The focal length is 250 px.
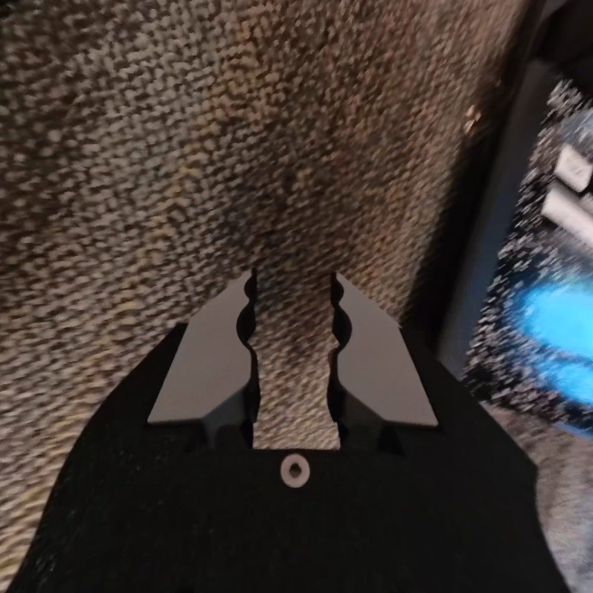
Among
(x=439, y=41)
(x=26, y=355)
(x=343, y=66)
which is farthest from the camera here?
(x=439, y=41)

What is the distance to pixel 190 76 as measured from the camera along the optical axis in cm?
15.5

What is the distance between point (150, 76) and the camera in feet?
0.486

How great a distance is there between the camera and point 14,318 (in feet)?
0.449

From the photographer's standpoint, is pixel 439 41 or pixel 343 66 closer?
pixel 343 66

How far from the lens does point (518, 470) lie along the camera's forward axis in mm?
54

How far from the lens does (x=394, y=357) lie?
0.080 metres

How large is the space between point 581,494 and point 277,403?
438 mm

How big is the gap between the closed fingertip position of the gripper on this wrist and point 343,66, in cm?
16.3

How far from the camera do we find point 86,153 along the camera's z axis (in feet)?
0.465

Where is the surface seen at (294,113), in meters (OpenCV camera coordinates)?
(-0.002, -0.129, 0.176)

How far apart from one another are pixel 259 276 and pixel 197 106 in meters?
0.114

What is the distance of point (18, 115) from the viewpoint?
0.432 ft

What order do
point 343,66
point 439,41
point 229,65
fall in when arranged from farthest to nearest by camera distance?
point 439,41 > point 343,66 > point 229,65

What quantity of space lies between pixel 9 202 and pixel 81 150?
0.150ft

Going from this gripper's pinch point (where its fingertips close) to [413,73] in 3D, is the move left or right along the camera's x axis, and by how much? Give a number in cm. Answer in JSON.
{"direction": "right", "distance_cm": 9.5}

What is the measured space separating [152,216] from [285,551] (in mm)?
170

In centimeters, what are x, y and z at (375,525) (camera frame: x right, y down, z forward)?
(1.4, 3.9, 4.3)

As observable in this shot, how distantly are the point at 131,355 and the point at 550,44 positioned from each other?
0.391 m

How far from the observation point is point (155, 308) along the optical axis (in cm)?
15.8

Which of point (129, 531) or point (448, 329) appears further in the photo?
point (448, 329)

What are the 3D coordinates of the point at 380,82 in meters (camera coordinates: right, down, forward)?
(0.066, -0.167, 0.195)

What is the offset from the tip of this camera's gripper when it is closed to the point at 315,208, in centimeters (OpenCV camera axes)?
(1.4, -5.1, 3.2)

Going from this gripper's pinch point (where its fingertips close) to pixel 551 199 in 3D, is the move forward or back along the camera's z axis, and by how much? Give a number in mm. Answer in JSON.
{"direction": "forward", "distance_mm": 33}

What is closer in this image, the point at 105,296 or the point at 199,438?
the point at 199,438

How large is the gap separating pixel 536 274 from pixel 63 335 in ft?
1.054

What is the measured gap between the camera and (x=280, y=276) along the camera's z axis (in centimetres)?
18.1
